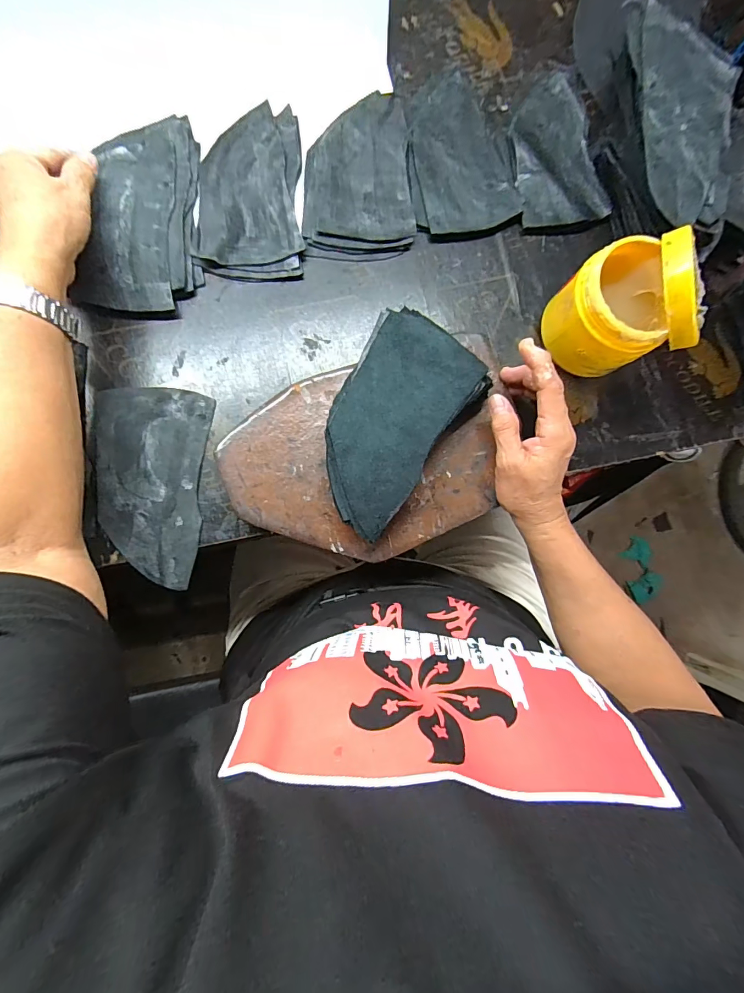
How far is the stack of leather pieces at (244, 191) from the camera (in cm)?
39.0
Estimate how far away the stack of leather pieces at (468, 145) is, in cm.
41.5
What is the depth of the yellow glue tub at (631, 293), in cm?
35.8
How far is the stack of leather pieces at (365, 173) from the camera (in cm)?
39.8
